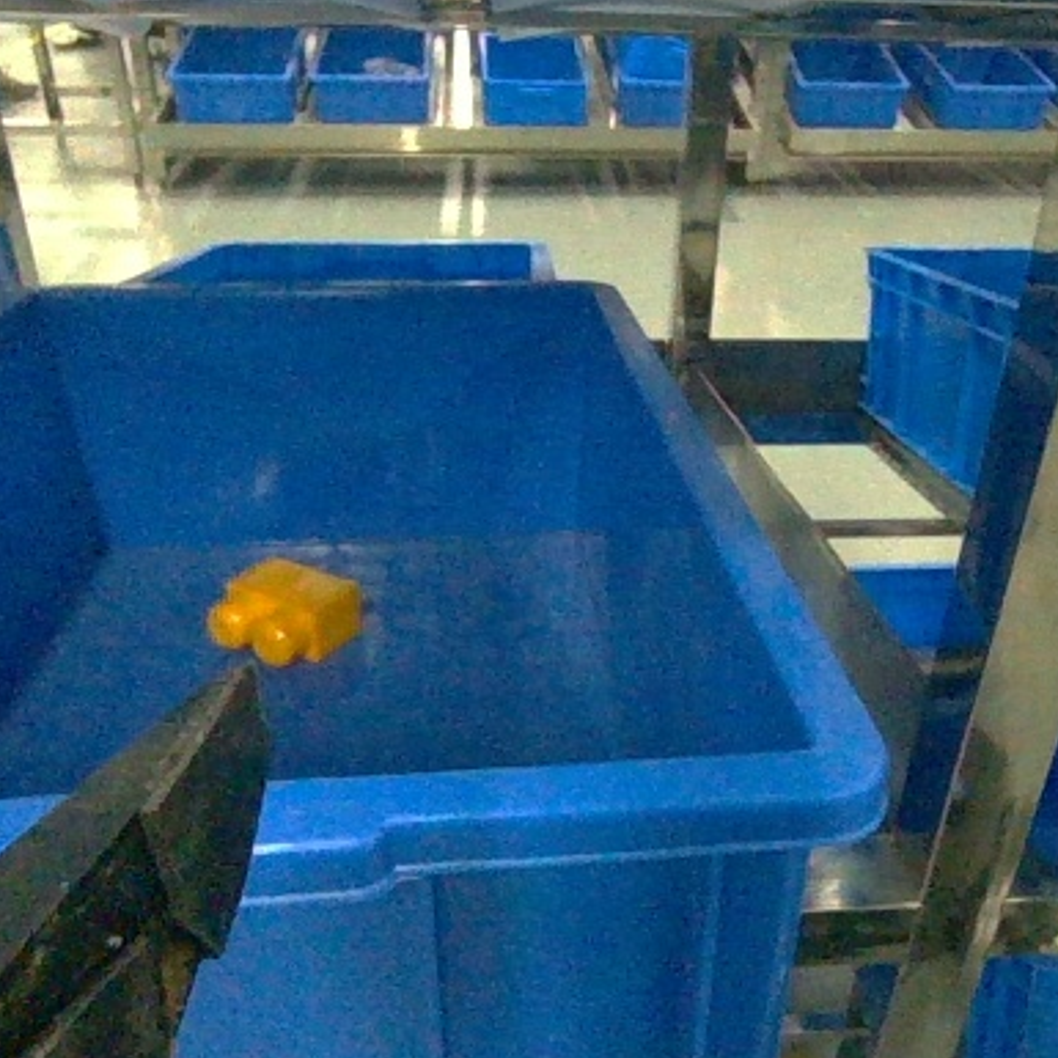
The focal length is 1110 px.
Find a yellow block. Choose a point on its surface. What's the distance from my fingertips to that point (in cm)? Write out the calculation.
Where the fingertips would meet: at (715, 722), depth: about 10.0 cm
Yellow block: at (284, 608), depth: about 58.0 cm
Ahead = object depth - fingertip depth = 58.0 - 10.0 = 48.0 cm
Right of the fingertips: about -18.5 cm
Down from the fingertips: about 4.9 cm
Total distance = sqrt(ahead^2 + right^2 + down^2) = sqrt(48.0^2 + (-18.5)^2 + 4.9^2) = 51.7 cm
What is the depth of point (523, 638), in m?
0.607
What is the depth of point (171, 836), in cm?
7.9
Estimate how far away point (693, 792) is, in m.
0.237
